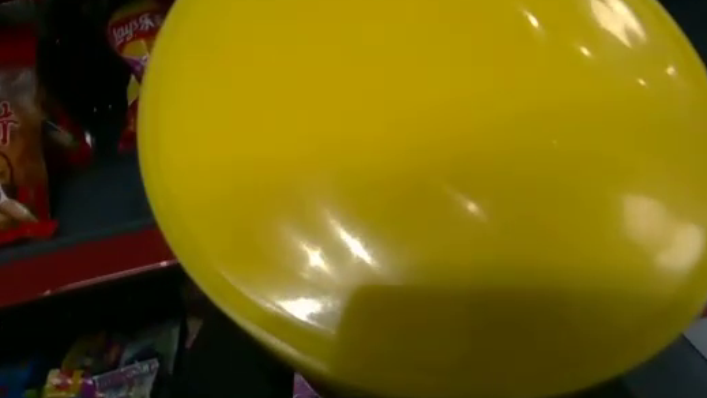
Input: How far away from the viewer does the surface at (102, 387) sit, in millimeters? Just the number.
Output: 724
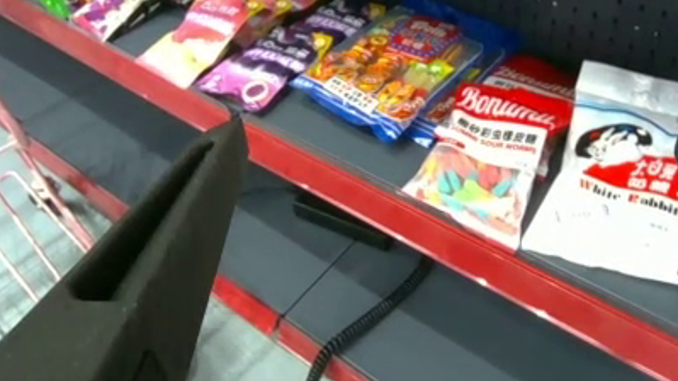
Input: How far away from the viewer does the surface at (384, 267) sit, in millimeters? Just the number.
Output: 992
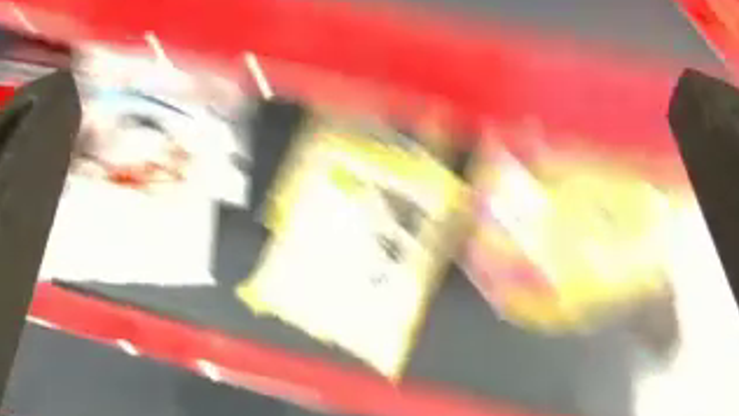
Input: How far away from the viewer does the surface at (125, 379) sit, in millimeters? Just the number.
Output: 1029
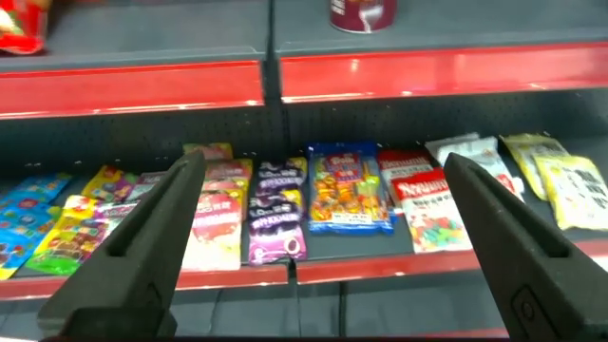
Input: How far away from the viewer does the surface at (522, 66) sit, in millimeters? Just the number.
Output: 283
